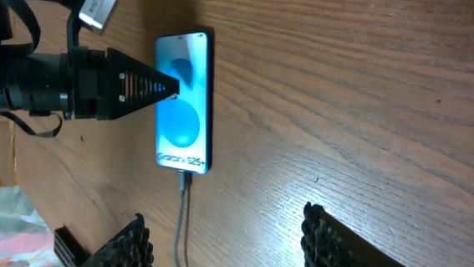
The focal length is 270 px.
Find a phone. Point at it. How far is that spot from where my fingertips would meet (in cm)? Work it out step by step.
Where the fingertips would meet: pixel (216, 236), depth ≈ 9.5 cm
Phone: pixel (183, 50), depth ≈ 30.4 cm
Ahead = object depth − fingertip depth = 30.4 − 9.5 = 20.9 cm
Right of the fingertips ≈ -3.8 cm
Down from the fingertips ≈ -13.1 cm
Distance = √(ahead² + right² + down²) = √(20.9² + (-3.8)² + (-13.1)²) = 25.0 cm
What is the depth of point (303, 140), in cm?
24.0
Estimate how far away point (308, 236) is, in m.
0.089
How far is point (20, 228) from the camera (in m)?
0.954
